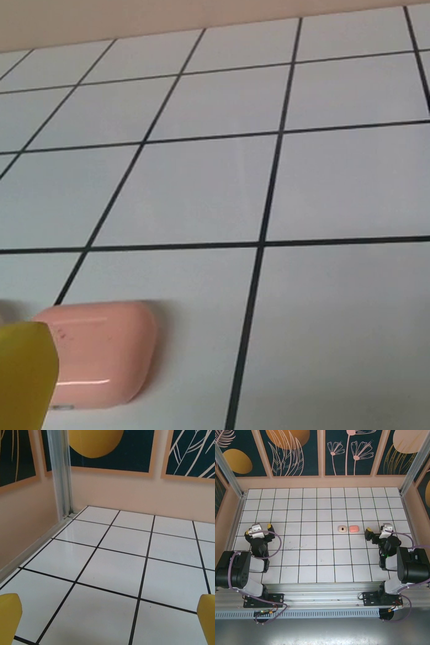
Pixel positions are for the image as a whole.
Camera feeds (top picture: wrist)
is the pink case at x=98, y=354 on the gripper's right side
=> No.
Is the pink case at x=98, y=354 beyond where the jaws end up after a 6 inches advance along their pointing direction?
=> No.
